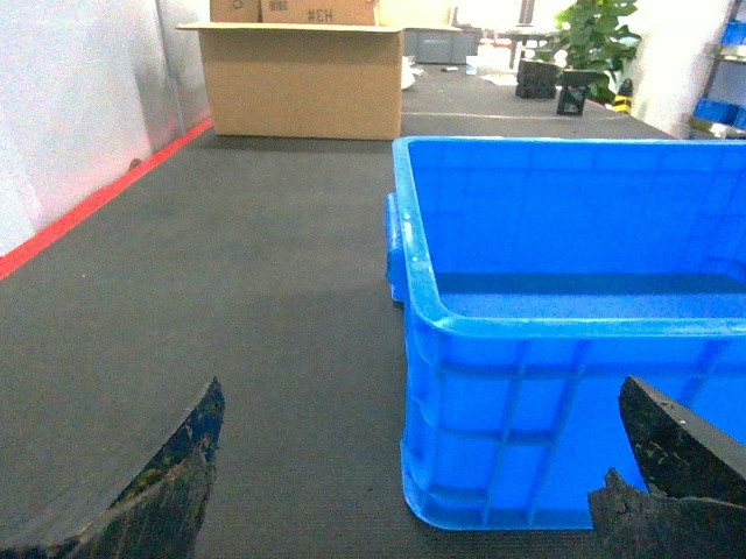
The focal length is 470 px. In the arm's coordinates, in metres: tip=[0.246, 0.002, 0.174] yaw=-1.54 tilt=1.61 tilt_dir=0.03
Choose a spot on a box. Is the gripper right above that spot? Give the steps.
Box: pixel (560, 351)
Going straight down, the gripper lands: below the picture
Gap right in the picture ~ 0.075 m
Gap up in the picture ~ 0.104 m
Picture right, in the arm's axes = (cos(yaw), sin(yaw)) = (cos(-1.54), sin(-1.54)) = (0.031, -1.000)
Picture up, in the arm's axes = (-sin(yaw), cos(yaw)) = (1.000, 0.031)
Move = gap right * picture right + gap up * picture up = 0.075 * (0.031, -1.000) + 0.104 * (1.000, 0.031) = (0.106, -0.072) m
New position = tip + move = (0.246, 0.002) + (0.106, -0.072) = (0.352, -0.070) m
Distance to move = sqrt(0.106**2 + (-0.072)**2) = 0.128 m
Lined up (within 0.02 m)? 0.128 >= 0.02, so no
